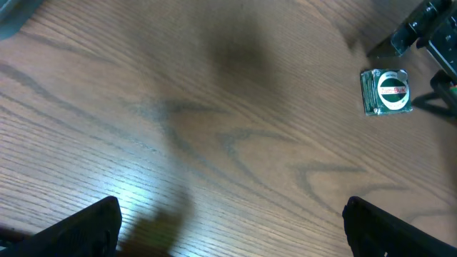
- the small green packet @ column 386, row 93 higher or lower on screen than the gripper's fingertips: higher
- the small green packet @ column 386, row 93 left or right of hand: right
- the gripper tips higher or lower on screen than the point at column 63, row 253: higher
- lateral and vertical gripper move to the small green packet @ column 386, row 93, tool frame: 9 in to the right, 1 in down
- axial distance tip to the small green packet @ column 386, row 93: 10 in
